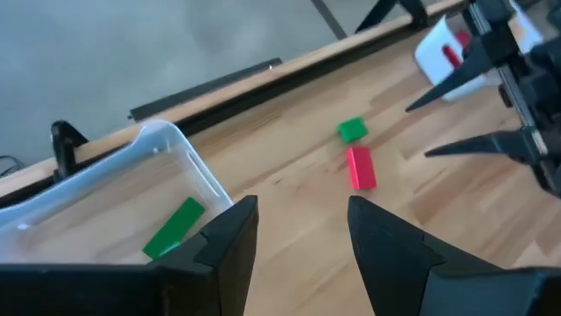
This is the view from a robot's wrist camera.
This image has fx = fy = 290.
(1) I'm checking: the green bar at pixel (174, 226) further than 70 centimeters from the camera? (yes/no)
Solution: No.
(2) distance from camera to the small green block at pixel (352, 130)?
Solution: Approximately 41.8 centimeters.
(3) How far does the spot at pixel (317, 166) lie from the point of view of this shot?
Solution: Approximately 40.8 centimeters.
(4) how far away is the green bar at pixel (174, 226) from the spot at pixel (206, 242)
Solution: Approximately 28.4 centimeters.
(5) I need to know: is the spot at pixel (384, 36) over 20 centimeters from the camera? (yes/no)
Solution: Yes.
(6) Give the depth of the spot at pixel (206, 242) relative to the camera.
Solution: Approximately 6.8 centimeters.
(7) Need to know if the spot at pixel (420, 176) is further from the camera than the spot at pixel (149, 131). (yes/no)
Solution: Yes.
